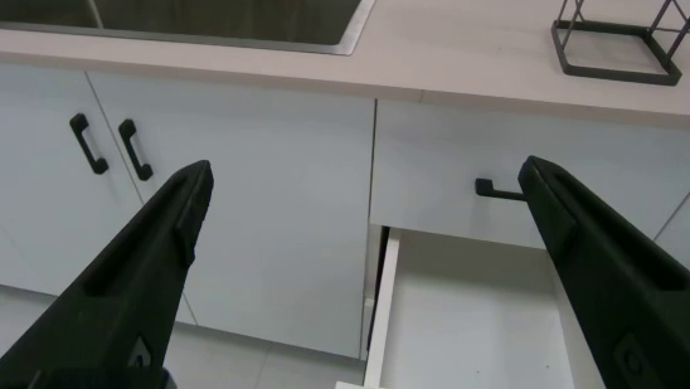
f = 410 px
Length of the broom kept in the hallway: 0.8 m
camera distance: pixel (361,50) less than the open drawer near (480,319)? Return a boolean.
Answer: True
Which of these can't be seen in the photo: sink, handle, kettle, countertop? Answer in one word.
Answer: Kettle
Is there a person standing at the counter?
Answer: No, nobody is there.
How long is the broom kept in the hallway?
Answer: 0.8 m
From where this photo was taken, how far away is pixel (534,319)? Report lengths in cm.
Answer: Roughly 70.6 cm.
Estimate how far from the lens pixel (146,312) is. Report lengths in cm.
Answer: Somewhere near 8.4 cm.
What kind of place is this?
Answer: It looks like a kitchen with pale cabinets under a countertop.
